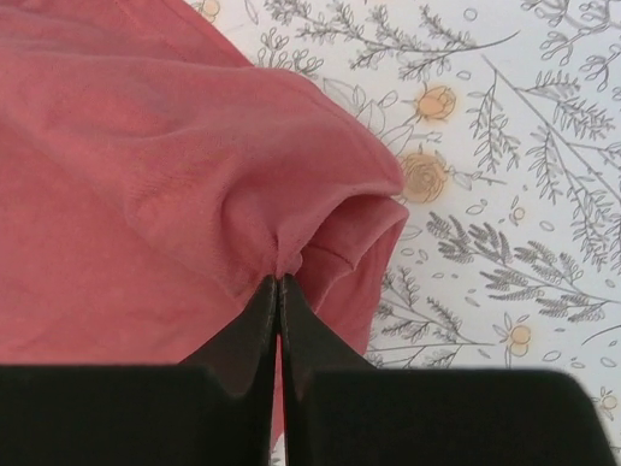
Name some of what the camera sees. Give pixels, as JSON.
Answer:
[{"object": "fabric", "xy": [140, 171]}]

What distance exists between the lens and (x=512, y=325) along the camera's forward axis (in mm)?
268

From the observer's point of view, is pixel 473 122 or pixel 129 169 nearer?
pixel 129 169

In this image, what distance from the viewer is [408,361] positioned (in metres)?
0.270

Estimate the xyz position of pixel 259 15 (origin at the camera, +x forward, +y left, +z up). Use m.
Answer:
(0.243, 0.027, 0.114)

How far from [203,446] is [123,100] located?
0.193 meters

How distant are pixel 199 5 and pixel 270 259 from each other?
0.522 feet

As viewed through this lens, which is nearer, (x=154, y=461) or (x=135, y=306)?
(x=154, y=461)

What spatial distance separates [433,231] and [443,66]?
0.087 meters

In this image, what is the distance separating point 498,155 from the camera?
254 millimetres

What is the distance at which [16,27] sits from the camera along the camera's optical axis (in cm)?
21.6

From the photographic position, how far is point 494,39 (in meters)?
0.246

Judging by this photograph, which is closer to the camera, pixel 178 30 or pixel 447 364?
pixel 178 30

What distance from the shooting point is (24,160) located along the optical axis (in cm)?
25.2

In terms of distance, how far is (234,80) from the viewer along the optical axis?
223 mm

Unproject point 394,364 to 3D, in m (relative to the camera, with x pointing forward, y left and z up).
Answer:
(0.271, -0.047, -0.074)

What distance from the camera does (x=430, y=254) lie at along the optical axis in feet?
0.859

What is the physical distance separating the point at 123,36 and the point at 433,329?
0.227 m
